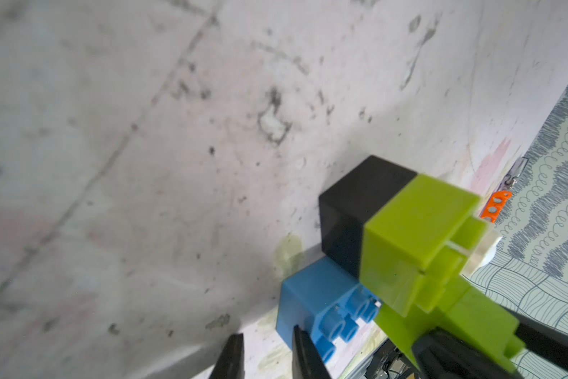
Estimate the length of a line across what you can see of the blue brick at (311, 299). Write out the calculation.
Real size ≈ 3.4 cm
Edges: (290, 277), (349, 340)
Size in pixels = √((349 − 290)² + (340 − 277)²) = 86 px
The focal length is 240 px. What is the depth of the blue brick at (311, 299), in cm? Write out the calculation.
Distance = focal length × real size ÷ size in pixels = 240 × 3.4 ÷ 86 = 9.5 cm
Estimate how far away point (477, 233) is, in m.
0.076
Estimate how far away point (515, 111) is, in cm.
22.3
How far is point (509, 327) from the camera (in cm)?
9.3
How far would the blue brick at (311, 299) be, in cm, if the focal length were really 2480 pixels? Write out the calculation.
Distance = focal length × real size ÷ size in pixels = 2480 × 3.4 ÷ 86 = 98.0 cm
